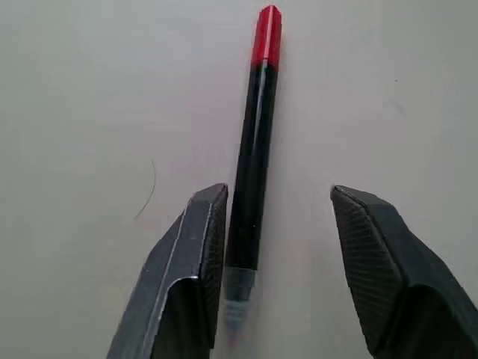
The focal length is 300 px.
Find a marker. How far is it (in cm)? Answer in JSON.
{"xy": [250, 172], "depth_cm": 10.9}
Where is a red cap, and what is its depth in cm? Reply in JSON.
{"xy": [267, 36], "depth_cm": 12.4}
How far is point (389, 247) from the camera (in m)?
0.064
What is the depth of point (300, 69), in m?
0.130
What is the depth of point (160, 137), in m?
0.120
